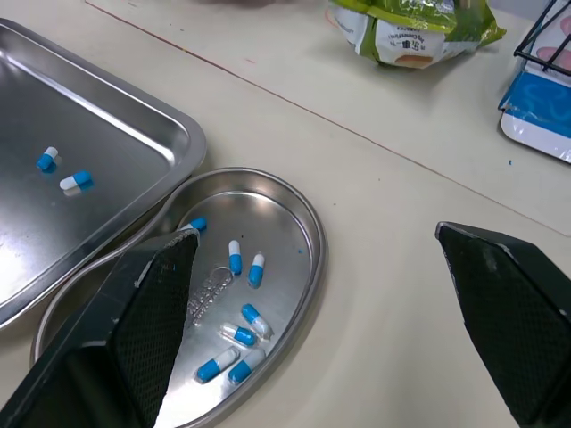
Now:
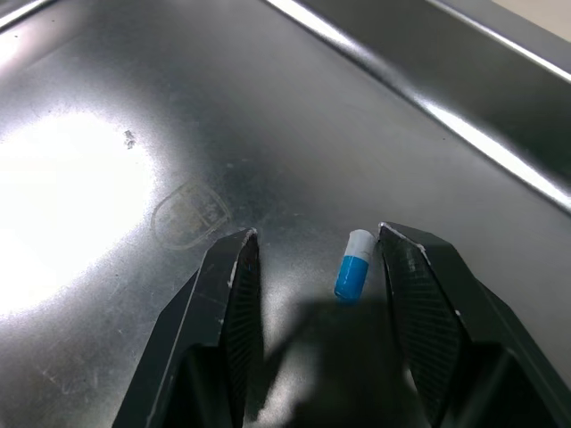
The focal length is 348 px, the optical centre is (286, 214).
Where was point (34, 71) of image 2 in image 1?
out of view
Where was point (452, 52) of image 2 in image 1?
[104, 88]
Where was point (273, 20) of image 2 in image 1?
[43, 82]
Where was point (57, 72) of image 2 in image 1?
out of view
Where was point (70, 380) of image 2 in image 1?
out of view
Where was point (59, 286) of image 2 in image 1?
out of view
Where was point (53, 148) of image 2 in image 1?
out of view
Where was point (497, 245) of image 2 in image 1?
[113, 150]
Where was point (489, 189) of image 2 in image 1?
[118, 134]
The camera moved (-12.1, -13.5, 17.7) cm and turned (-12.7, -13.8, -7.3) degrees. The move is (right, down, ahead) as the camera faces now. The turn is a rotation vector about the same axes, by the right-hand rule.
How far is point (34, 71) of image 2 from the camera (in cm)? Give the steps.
Match in image 1: out of view, so can't triangulate
Depth by eye ≈ 13.9 cm
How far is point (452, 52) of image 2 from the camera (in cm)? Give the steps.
Match in image 1: (104, 88)
Lens distortion: small
Without the rotation = (104, 88) rotated by (12.7, 13.8, 7.3) degrees = (208, -10)
Disparity in x = 208 - 452 = -244 px
Pixels from centre = 208 - 286 = -78 px
Depth = (focal length × move right - pixels from centre × move ahead) / disparity = (348 × (-12.1) - (-78) × 17.7) / (-244) = (-4210.8 - (-1380.6)) / (-244) = -2830.2 / (-244) = 11.6 cm
